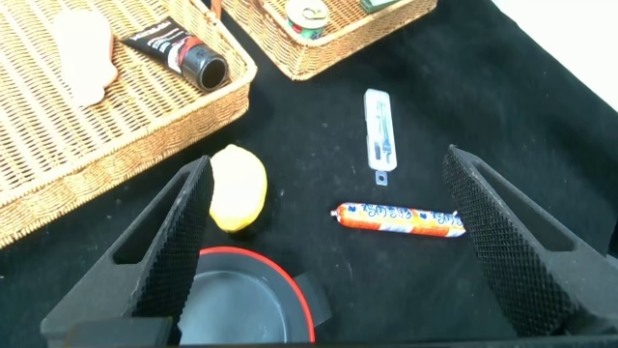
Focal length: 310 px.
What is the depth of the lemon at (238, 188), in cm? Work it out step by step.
True size ≈ 8.4 cm
Endpoints: (238, 146), (238, 231)
Size in the image = 231 - 146 = 85 px
Distance = focal length * true size / size in the image = 310 * 8.4 / 85 = 30.6 cm
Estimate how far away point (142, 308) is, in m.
0.067
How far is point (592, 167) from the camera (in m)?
0.518
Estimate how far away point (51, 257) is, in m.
0.279
